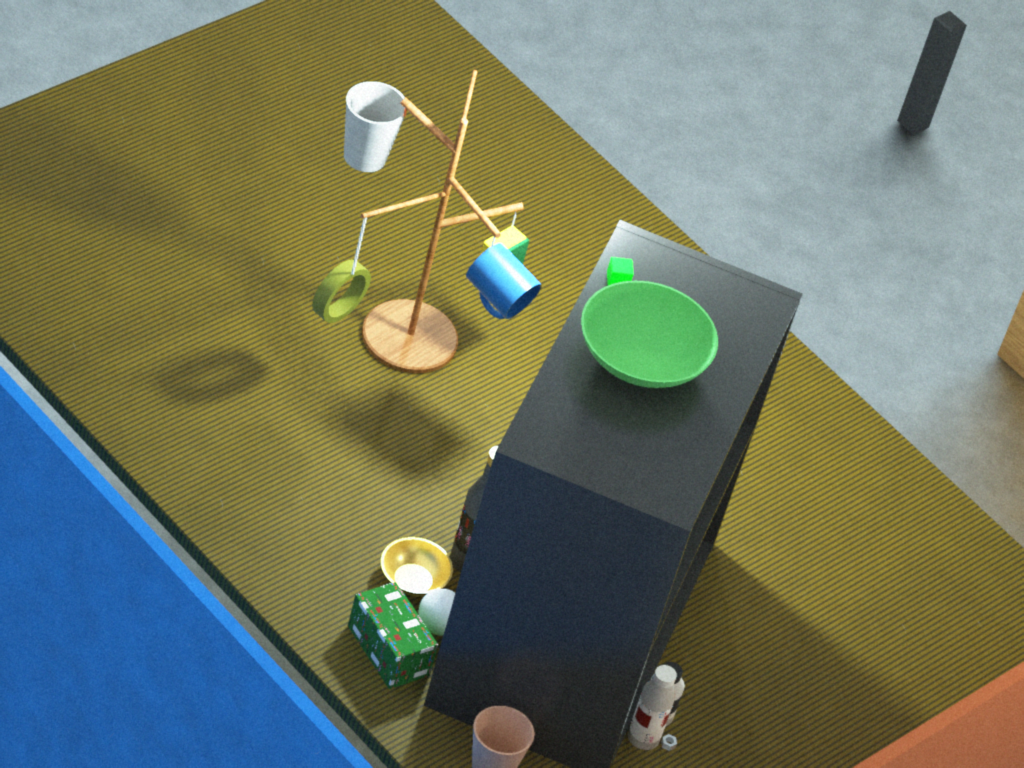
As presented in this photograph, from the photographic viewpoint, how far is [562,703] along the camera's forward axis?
5.224 metres

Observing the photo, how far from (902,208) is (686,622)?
1.943 metres

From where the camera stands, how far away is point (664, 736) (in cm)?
536.3

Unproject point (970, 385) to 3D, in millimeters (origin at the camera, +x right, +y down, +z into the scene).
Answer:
(842, 3, 6983)

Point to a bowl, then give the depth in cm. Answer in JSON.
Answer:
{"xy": [416, 566], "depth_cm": 550.0}

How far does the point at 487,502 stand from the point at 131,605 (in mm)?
531

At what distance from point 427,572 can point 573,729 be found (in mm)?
381

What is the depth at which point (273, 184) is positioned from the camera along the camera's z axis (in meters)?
5.995

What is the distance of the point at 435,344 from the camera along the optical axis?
5.801 meters

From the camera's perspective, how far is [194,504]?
5504mm

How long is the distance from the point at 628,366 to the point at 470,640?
0.444 metres

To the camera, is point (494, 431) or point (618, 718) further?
point (494, 431)

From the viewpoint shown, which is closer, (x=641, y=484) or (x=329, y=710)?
(x=641, y=484)

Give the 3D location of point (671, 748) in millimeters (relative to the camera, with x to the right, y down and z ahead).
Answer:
(225, 514, 5358)

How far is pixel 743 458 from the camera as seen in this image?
5492 millimetres

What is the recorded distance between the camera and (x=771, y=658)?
551.5 cm

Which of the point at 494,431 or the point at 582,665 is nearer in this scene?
the point at 582,665

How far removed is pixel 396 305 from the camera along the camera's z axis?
5.843 metres

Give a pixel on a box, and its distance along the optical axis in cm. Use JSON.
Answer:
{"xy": [392, 635], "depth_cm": 531.4}
